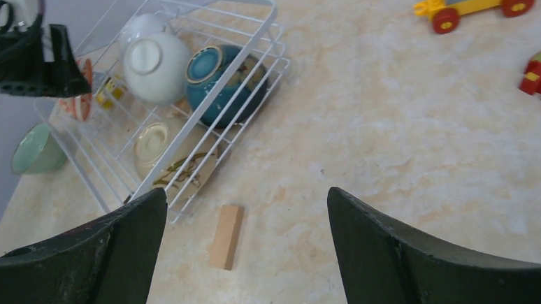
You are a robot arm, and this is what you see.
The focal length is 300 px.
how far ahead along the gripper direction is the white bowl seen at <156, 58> 30.8cm
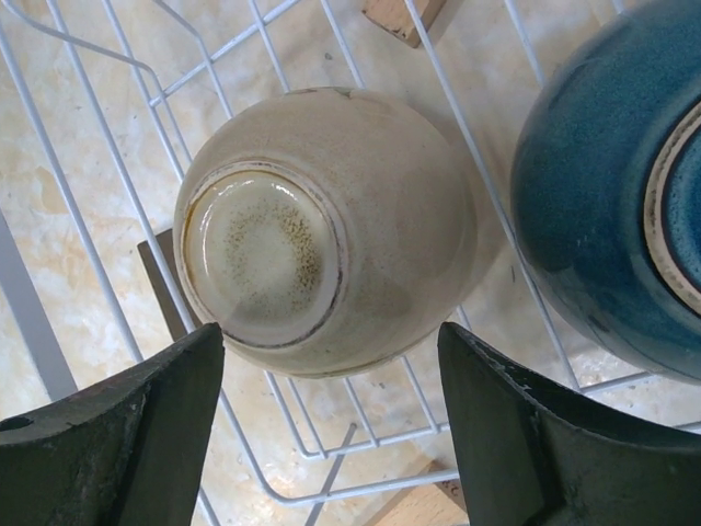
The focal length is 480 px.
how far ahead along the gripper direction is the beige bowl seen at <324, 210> 1.7cm
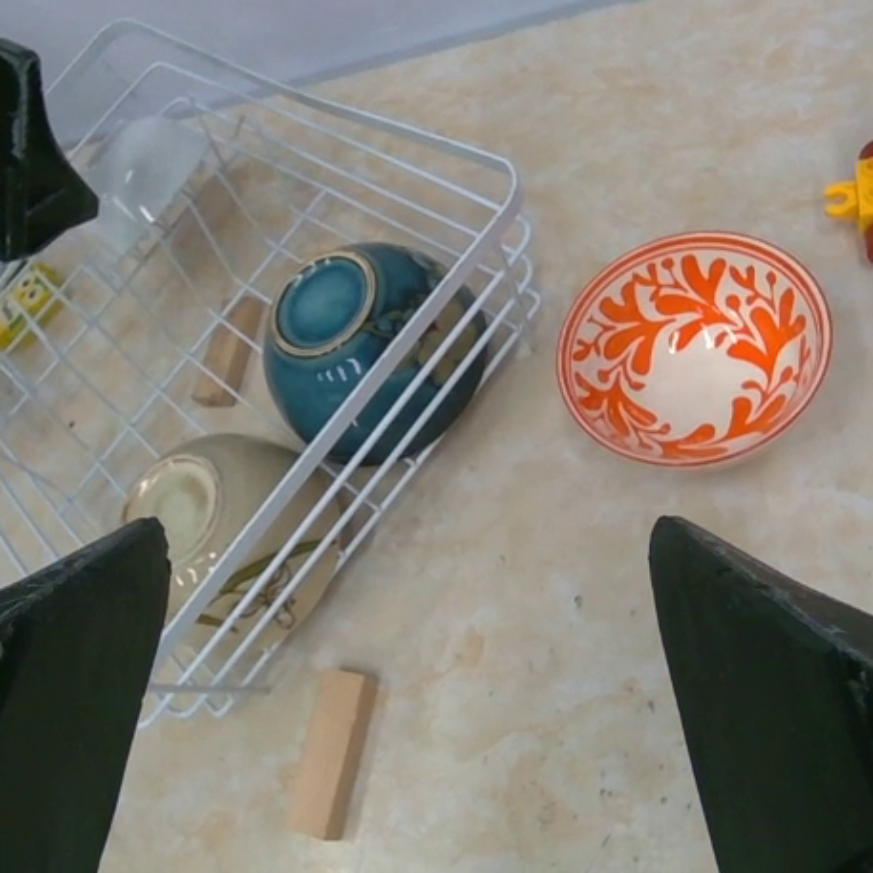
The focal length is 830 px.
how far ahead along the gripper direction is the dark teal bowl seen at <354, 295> 22.5cm
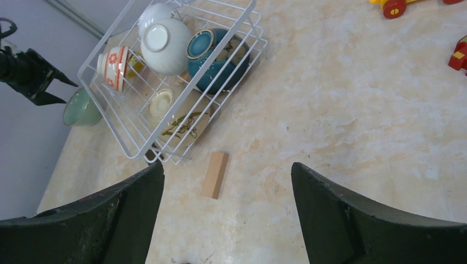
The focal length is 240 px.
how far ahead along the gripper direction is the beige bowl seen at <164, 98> 22.4cm
